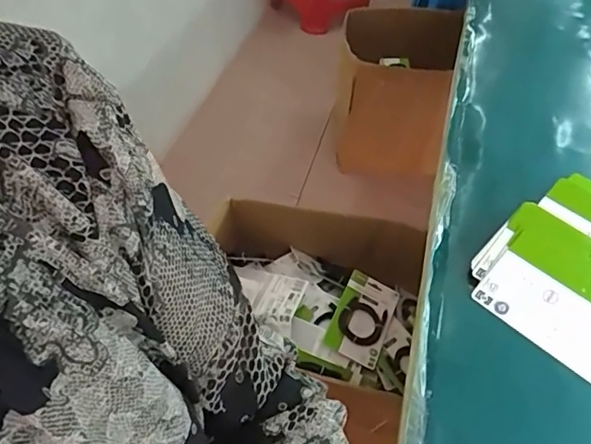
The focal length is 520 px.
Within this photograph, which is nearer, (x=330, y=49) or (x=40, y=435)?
(x=40, y=435)

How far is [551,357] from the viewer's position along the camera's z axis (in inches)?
20.78

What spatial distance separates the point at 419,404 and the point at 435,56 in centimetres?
131.6

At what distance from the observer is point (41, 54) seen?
0.217m

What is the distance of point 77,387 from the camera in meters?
0.217

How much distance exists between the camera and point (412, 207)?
2014 mm

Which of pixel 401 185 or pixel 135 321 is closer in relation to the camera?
pixel 135 321

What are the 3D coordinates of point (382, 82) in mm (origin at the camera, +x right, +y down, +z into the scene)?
(256, -409, 1534)

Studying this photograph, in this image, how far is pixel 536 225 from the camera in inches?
23.44

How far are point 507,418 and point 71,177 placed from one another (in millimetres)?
451

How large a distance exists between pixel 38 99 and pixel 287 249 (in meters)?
0.882

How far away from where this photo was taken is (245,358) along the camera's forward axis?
338 mm

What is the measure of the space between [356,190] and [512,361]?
1616 mm

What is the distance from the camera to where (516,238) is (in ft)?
1.927

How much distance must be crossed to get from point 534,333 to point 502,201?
0.192m

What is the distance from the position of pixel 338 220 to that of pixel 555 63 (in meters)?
0.528

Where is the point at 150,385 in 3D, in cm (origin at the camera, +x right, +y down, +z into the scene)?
(-6.8, 7.6, 24.3)

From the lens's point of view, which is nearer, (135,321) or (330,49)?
(135,321)

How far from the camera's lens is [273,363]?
0.357 metres

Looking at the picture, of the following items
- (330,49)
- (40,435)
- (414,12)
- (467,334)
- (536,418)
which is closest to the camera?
(40,435)

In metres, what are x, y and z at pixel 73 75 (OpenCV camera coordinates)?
(-0.092, -0.061, 0.217)

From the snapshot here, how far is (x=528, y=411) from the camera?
0.493 meters

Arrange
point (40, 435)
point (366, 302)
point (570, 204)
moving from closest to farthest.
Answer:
point (40, 435) → point (570, 204) → point (366, 302)
